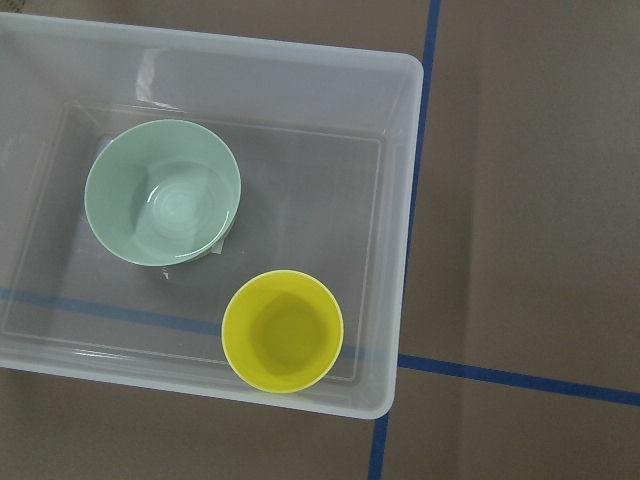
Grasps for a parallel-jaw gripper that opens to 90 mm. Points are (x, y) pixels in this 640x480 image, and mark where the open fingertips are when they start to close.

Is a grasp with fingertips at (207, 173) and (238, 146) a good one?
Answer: Yes

